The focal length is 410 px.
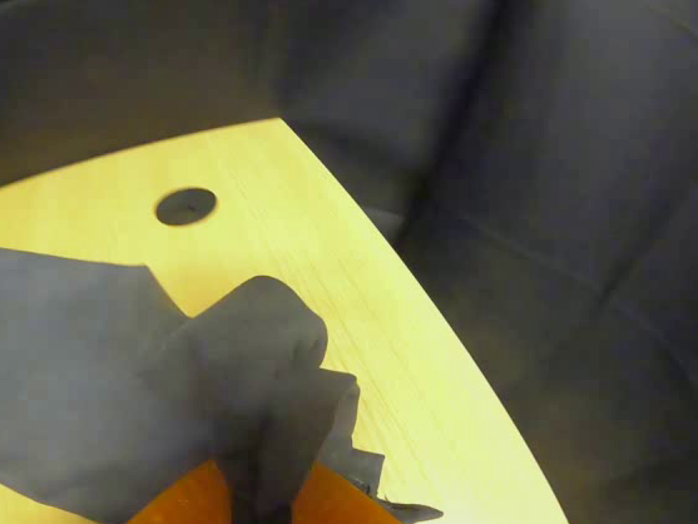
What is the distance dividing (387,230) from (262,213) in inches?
11.12

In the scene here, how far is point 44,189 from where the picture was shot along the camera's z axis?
0.308m

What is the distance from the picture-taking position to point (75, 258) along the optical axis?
9.95 inches

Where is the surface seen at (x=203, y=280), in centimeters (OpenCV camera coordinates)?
(-9.7, 1.4, 25.6)

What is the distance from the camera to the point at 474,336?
52.5cm

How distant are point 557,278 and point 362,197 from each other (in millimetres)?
273

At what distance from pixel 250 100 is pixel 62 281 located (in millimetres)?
286

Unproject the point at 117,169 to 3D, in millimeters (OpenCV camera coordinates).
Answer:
(-221, -107, 337)

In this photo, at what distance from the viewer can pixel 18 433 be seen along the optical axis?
0.148 metres

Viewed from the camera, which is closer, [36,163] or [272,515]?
[272,515]

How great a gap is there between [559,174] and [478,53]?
0.581 ft

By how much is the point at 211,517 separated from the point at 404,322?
0.618 ft

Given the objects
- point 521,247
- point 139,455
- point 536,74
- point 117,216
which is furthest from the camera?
point 521,247

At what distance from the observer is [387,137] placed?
467 mm

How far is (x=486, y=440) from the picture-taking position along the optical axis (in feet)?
0.667

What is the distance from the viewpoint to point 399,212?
550mm

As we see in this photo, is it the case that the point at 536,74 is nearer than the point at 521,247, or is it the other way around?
the point at 536,74

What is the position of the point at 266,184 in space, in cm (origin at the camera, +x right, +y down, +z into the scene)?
(-6.9, -7.6, 33.7)

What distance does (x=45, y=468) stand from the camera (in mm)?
139

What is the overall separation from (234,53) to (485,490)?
439 millimetres

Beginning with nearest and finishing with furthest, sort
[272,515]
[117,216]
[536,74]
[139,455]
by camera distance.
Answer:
[272,515], [139,455], [117,216], [536,74]

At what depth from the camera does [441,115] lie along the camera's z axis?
454 millimetres

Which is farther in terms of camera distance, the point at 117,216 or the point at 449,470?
the point at 117,216
